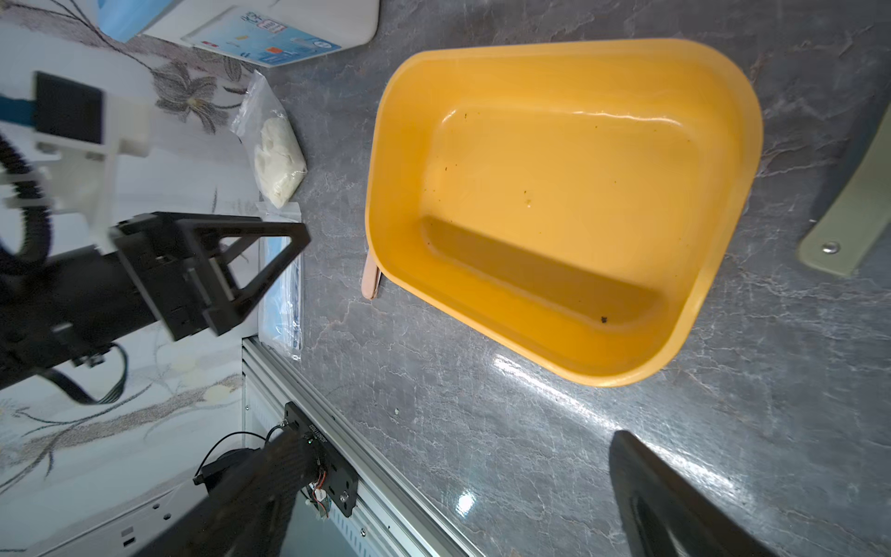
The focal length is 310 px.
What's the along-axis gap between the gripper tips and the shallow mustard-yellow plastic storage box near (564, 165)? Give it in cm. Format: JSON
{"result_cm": 17.7}

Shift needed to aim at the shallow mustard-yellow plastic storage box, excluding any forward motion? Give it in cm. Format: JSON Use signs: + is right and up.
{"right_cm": 8.1, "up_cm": 4.9}

